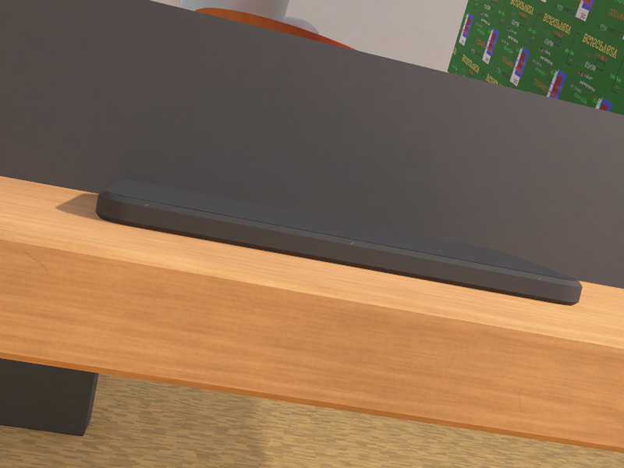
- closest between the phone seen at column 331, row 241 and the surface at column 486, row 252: The phone seen at column 331, row 241.
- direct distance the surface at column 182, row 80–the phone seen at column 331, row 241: 10.6cm.
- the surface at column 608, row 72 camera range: 41.4cm.
